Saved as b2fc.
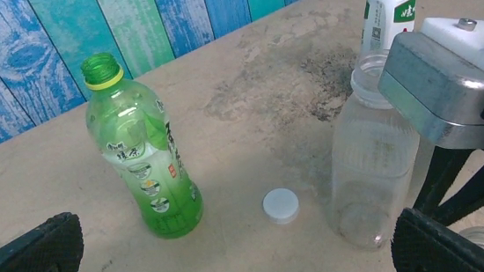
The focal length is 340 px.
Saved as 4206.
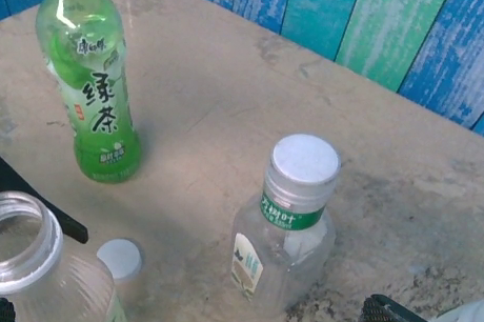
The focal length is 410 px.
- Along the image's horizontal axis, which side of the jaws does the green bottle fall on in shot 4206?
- left
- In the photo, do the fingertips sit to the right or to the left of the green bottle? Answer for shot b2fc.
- right
